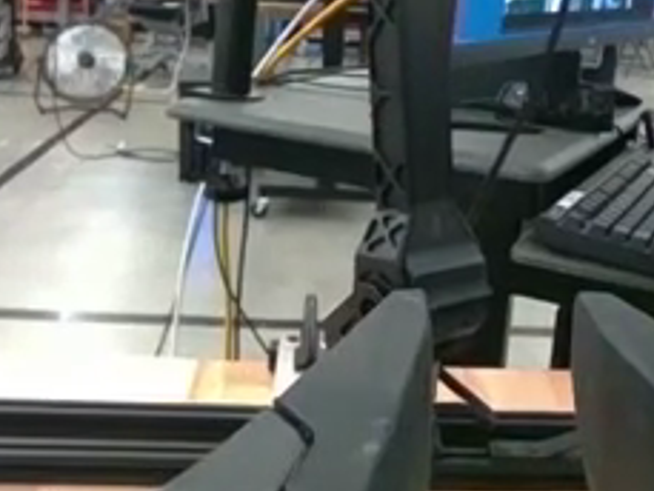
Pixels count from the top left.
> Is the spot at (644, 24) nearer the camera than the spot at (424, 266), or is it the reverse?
From the camera's viewpoint, the closer of the spot at (644, 24) and the spot at (424, 266) is the spot at (424, 266).
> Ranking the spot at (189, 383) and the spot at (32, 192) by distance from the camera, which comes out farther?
Of the pair the spot at (189, 383) and the spot at (32, 192), the one farther out is the spot at (32, 192).
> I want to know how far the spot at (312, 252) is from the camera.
The distance between the lens and the spot at (312, 252) is 3.272 m.
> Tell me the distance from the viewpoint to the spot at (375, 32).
The image puts the spot at (375, 32) at a depth of 0.557 m.
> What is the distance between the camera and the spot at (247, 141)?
The spot at (247, 141) is at a depth of 1.046 m.
